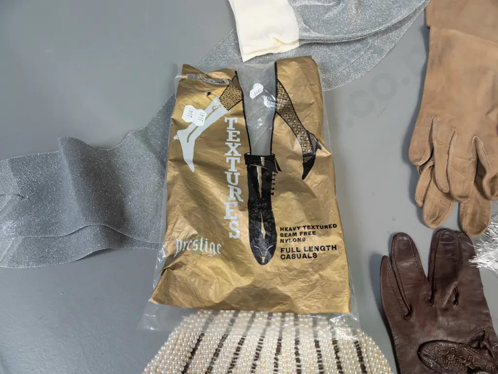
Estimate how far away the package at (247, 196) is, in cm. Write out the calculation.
Edge pixels: (250, 65), (250, 310)
Real size ≈ 26.3 cm
Apparent size = 310 - 65 = 245 px
Focal length ≈ 350 px
Depth = focal length · real size / apparent size = 350 · 26.3 / 245 = 37.6 cm
